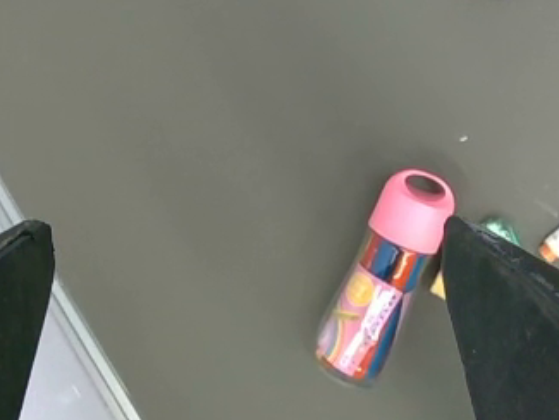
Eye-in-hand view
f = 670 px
Depth to pixel (117, 67), please. Answer in centimeters.
48.7 cm.
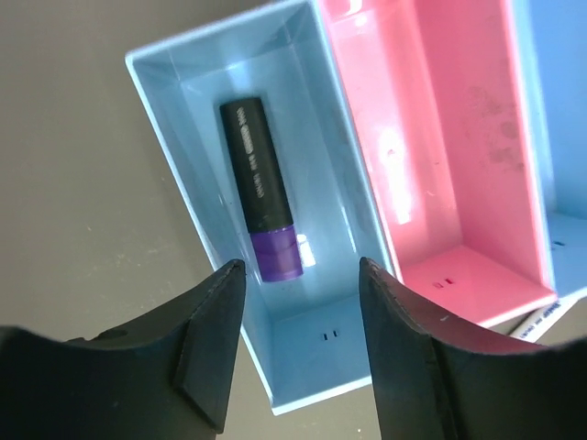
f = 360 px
Depth to pixel (304, 108), please. Answer in centimeters.
20.6 cm.
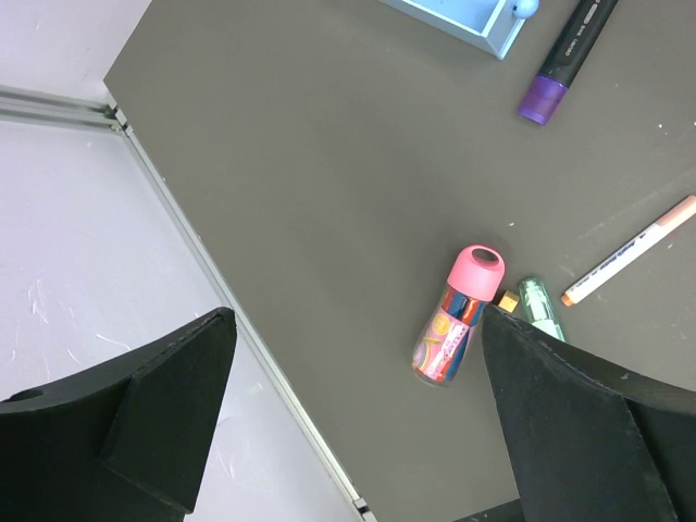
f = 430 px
Depth to pixel (372, 387), please. Answer in centimeters.
46.8 cm.
